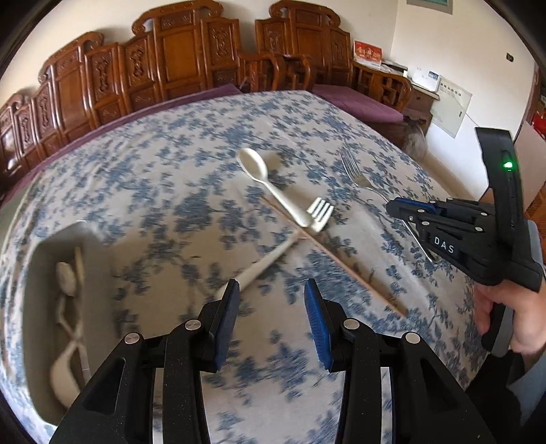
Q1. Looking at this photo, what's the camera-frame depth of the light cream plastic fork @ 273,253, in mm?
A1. About 206 millimeters.

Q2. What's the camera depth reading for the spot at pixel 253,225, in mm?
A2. About 228 millimeters.

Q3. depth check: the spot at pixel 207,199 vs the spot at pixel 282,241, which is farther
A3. The spot at pixel 207,199.

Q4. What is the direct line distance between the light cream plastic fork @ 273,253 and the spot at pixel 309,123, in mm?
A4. About 332 millimeters.

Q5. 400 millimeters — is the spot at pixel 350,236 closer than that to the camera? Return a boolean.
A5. True

